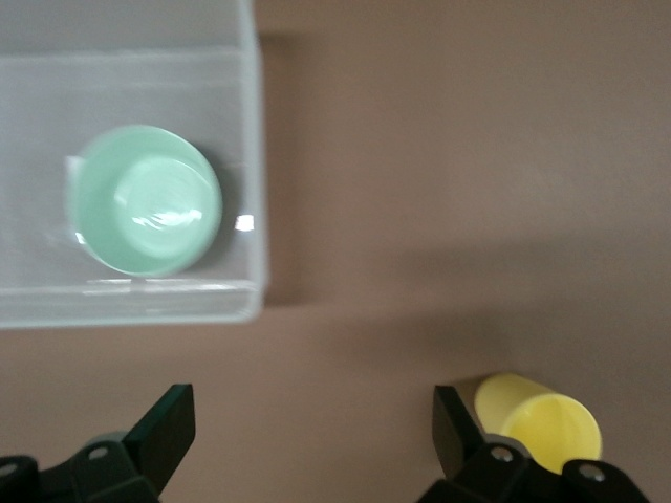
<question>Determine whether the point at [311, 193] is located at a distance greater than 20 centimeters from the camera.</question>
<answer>yes</answer>
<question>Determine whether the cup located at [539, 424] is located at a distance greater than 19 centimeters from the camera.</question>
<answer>yes</answer>
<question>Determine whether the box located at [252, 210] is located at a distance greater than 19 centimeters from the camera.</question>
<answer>yes</answer>
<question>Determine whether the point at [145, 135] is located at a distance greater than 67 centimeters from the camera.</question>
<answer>no</answer>
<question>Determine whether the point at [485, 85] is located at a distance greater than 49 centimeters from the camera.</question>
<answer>no</answer>
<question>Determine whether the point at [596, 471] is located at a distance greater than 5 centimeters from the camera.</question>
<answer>yes</answer>
